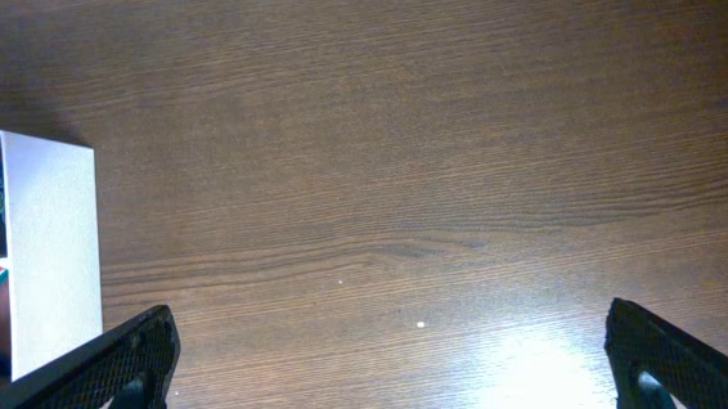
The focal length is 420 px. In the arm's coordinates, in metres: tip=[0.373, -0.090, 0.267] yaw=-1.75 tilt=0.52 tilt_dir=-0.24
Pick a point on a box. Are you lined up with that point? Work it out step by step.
Box: pixel (50, 261)
Going straight down, the gripper lands at: (368, 243)
Gap right in the image ≈ -0.235 m
Gap up in the image ≈ -0.011 m
Image right, in the arm's axes = (cos(yaw), sin(yaw)) = (cos(-1.75), sin(-1.75)) = (-0.178, -0.984)
Image up, in the arm's axes = (-sin(yaw), cos(yaw)) = (0.984, -0.178)
Move = gap right × image right + gap up × image up = -0.235 × (-0.178, -0.984) + (-0.011) × (0.984, -0.178) = (0.031, 0.233) m
Target = tip + move = (0.373, -0.090) + (0.031, 0.233) = (0.404, 0.143) m
Distance to move = √(0.031² + 0.233²) = 0.235 m
Lined up (within 0.02 m)? 0.235 ≥ 0.02, so no
